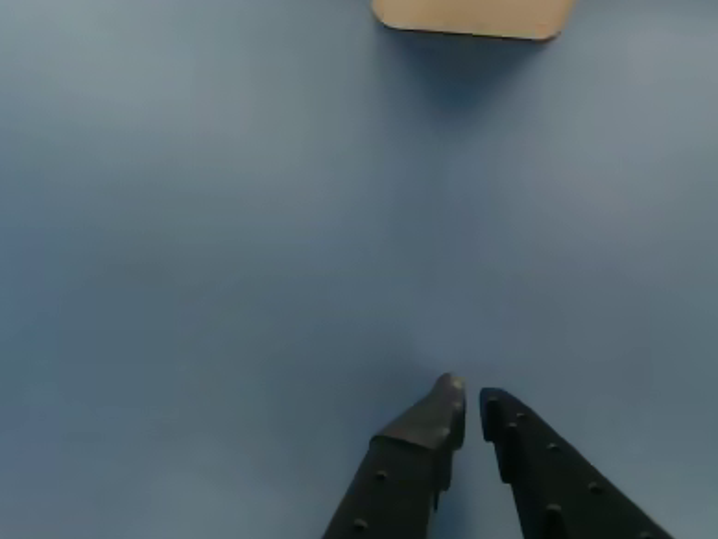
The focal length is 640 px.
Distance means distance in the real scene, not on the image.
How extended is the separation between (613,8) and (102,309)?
0.180 m

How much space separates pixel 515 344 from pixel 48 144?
0.145 m

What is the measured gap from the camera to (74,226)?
183mm

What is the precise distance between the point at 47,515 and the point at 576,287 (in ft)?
0.464

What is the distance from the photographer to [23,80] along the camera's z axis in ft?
0.664

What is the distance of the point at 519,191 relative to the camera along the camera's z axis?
18.1 centimetres

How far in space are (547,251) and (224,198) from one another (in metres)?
0.092

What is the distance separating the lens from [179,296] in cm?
17.4

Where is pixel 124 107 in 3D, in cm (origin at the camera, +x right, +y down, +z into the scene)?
(-6.9, -4.8, 19.7)

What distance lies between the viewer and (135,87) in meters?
0.200

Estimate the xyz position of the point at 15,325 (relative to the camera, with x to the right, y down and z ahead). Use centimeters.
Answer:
(-8.8, 1.4, 17.3)

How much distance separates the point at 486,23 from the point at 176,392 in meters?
0.141

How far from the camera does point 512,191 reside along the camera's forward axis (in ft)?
0.595

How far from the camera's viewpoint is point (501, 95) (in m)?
0.194

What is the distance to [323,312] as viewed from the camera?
0.170 m

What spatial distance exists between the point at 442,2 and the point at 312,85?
46mm

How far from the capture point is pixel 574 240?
0.174 metres

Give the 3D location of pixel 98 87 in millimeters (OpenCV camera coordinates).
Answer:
(-78, -55, 201)
